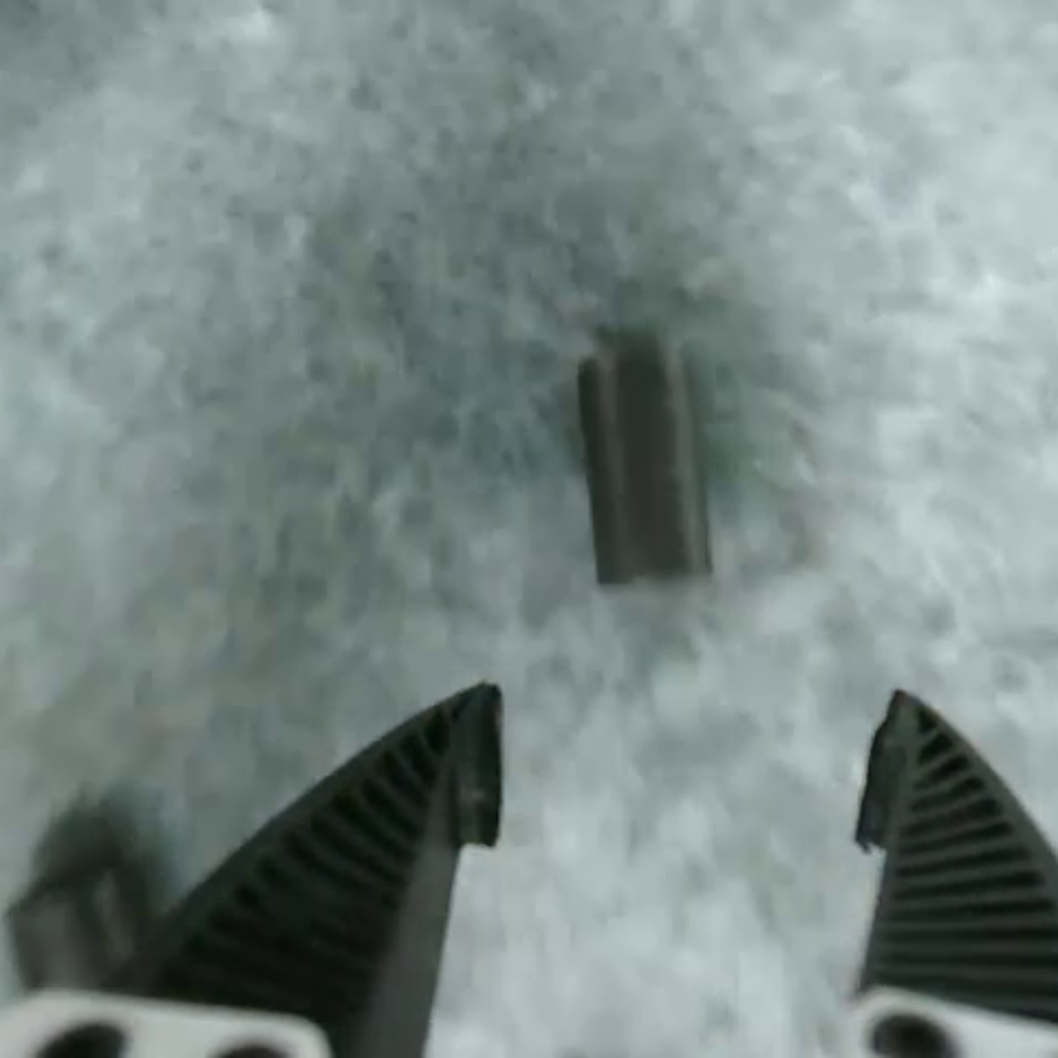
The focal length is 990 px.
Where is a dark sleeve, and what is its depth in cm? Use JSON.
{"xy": [644, 461], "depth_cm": 14.7}
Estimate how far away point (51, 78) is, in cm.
15.2
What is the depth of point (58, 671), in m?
0.149
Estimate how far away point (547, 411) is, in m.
0.157
